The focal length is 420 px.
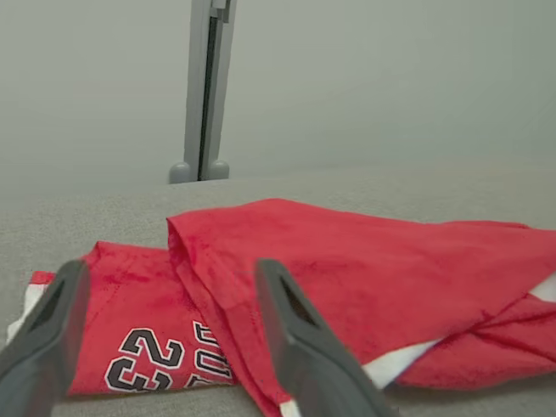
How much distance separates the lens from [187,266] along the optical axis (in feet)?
0.780

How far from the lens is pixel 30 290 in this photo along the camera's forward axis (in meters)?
0.222

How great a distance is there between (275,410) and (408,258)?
11.5cm

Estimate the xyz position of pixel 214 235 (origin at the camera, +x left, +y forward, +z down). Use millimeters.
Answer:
(38, 248, 16)

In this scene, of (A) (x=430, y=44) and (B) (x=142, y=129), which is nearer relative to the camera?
(B) (x=142, y=129)

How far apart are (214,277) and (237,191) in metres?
0.201

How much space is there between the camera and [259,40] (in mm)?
697

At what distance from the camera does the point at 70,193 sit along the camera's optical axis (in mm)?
674

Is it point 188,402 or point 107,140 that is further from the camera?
point 107,140

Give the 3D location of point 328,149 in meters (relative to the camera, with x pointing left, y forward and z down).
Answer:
(-0.093, 0.870, -0.113)

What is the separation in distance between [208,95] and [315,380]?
697mm

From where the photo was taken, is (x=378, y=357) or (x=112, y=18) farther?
(x=112, y=18)

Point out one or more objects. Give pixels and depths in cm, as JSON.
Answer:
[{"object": "garment", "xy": [368, 292], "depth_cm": 22.4}]

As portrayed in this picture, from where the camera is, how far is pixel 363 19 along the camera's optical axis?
758mm

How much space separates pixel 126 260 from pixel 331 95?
2.097 ft

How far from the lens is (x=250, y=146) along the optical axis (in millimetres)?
792

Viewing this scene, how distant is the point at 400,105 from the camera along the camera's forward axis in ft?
2.911

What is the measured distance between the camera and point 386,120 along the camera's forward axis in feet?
2.924
